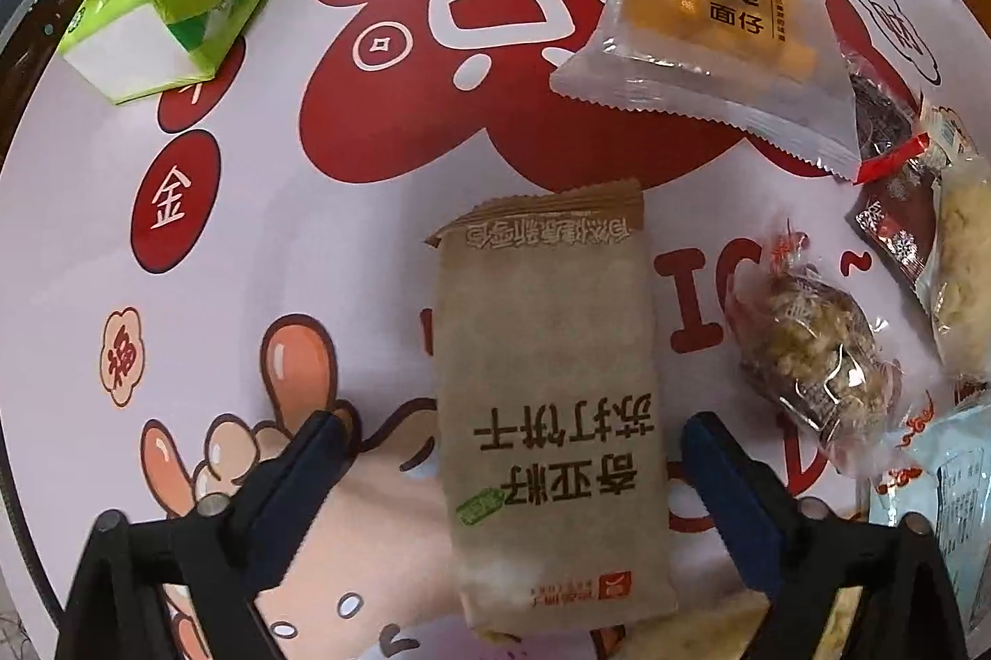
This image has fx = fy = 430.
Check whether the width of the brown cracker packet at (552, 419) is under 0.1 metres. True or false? true
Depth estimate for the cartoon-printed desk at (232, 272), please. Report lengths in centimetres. 12.4 centimetres
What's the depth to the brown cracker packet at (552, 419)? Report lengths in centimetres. 10.1 centimetres
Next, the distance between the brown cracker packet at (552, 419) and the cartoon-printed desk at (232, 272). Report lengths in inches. 4.5 inches
